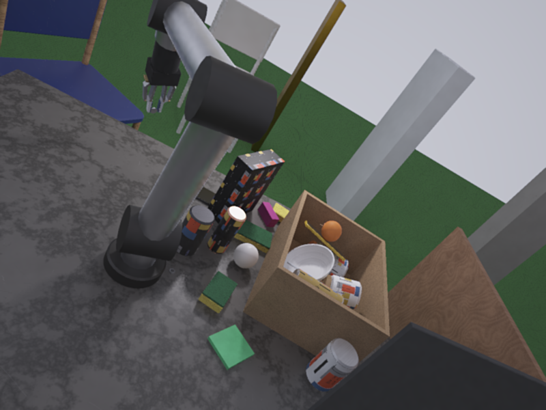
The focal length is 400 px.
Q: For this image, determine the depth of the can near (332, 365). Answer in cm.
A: ~85.9 centimeters.
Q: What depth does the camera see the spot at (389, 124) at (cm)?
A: ~265.9 centimeters.
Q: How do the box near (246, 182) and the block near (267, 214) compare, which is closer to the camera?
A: The box.
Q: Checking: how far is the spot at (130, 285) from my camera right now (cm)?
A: ~84.0 centimeters.
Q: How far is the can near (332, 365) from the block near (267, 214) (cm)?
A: ~54.4 centimeters.
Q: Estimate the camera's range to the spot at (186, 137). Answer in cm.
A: ~63.7 centimeters.
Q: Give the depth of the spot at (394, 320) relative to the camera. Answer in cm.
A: ~153.9 centimeters.
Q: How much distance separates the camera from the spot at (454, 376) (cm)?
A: ~51.7 centimeters.
